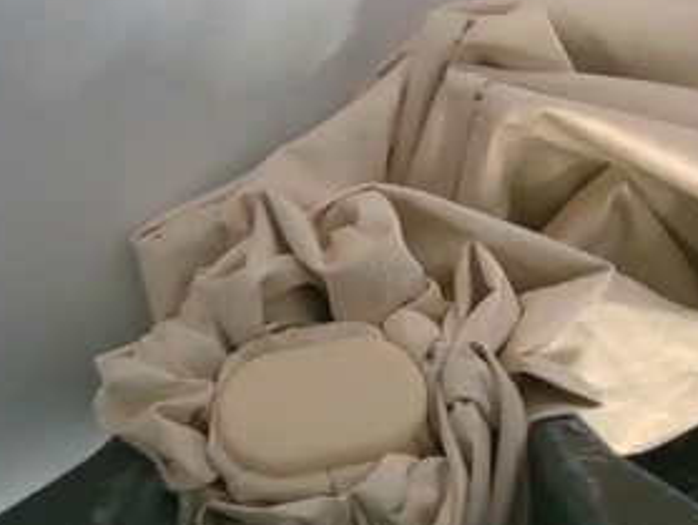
[request] Estimate depth: the point at [187, 347].
[reply] 12.3 centimetres
[request] Who's farther from the camera here, the point at [483, 222] or the point at [651, 26]?
[reply] the point at [651, 26]
[request] Could you work out the distance between the point at [227, 18] and the point at [187, 347]?
[reply] 4.4 centimetres
[request] Straight-line distance, the point at [636, 119] to the point at [566, 252]?
[reply] 2.7 centimetres
